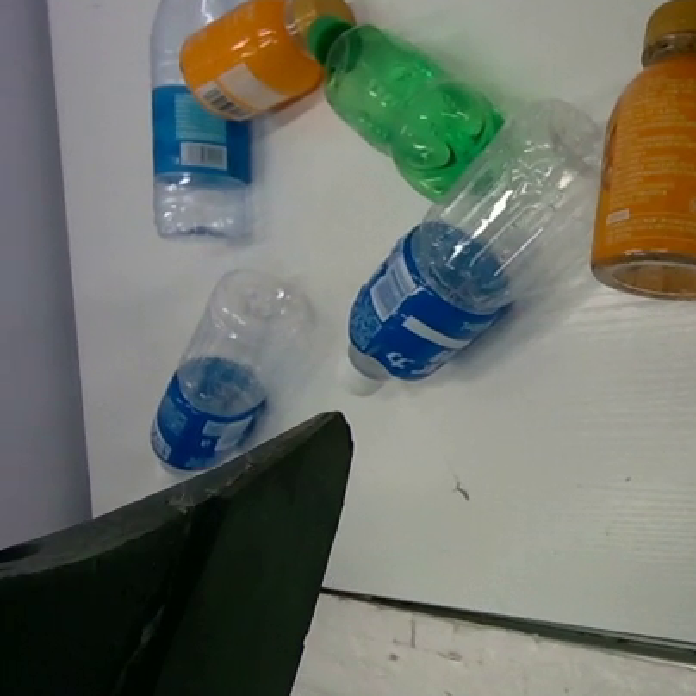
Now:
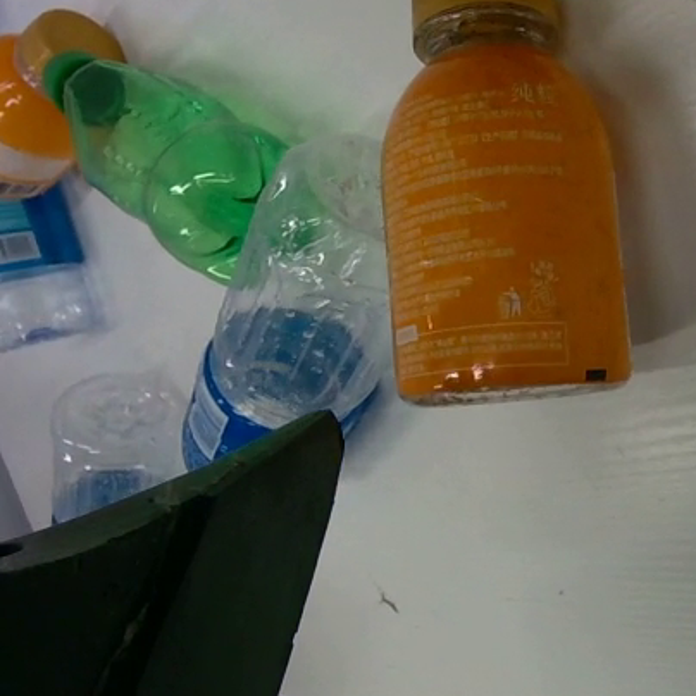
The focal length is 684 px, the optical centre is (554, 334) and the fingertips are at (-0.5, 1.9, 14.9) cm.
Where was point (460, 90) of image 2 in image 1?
[687, 76]
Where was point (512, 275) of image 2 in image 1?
out of view
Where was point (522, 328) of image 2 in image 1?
out of view
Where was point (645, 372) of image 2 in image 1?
out of view
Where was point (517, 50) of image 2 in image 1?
out of view
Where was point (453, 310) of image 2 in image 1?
[659, 202]
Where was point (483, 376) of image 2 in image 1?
[668, 245]
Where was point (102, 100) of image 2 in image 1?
[369, 52]
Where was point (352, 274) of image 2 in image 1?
[564, 188]
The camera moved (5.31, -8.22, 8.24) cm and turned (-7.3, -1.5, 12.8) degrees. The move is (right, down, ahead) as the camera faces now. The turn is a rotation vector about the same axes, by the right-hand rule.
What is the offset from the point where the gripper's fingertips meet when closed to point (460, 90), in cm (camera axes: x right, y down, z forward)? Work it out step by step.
Match in image 1: (687, 76)
Lens distortion: small
Corrected for the turn = (687, 76) rotated by (7.3, 1.5, -12.8) degrees = (640, -57)
Parallax in x = 640 − 460 = 180 px
Pixels from centre = 640 − 554 = 86 px
Depth = (focal length × move right − pixels from centre × move ahead) ÷ parallax = (684 × 5.31 − 86 × 8.24) ÷ 180 = (3632.04 − 708.64) ÷ 180 = 2923.4 ÷ 180 = 16.2 cm
Right of the camera = (x − centre x) × depth ÷ focal length = (460 − 554) × 16.2 ÷ 684 = -2.2 cm
Down from the camera = (y − centre y) × depth ÷ focal length = (90 − 334) × 16.2 ÷ 684 = -5.8 cm
Offset = (right, down, depth) − fingertips = (-2.2, -5.8, 16.2) − (-0.5, 1.9, 14.9) = (-1.7, -7.7, 1.3) cm
Between the fingers? no
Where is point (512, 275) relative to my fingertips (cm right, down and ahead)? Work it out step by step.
Match in image 1: out of view, so can't triangulate
Depth ≈ 15.7 cm
Right of the camera = (x − centre x) × depth ÷ focal length = (512 − 554) × 15.7 ÷ 684 = -1.0 cm
Down from the camera = (y − centre y) × depth ÷ focal length = (275 − 334) × 15.7 ÷ 684 = -1.4 cm
Offset = (right, down, depth) − fingertips = (-1.0, -1.4, 15.7) − (-0.5, 1.9, 14.9) = (-0.5, -3.3, 0.8) cm
Between the fingers? no
